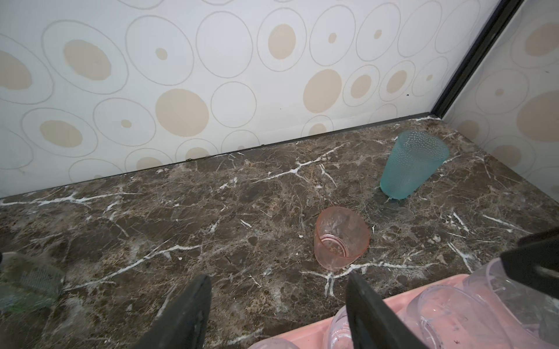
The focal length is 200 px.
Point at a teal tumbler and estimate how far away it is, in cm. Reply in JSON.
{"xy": [420, 151], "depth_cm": 33.9}
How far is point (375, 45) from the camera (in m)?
0.453
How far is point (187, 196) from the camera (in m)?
0.405
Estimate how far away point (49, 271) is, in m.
0.281
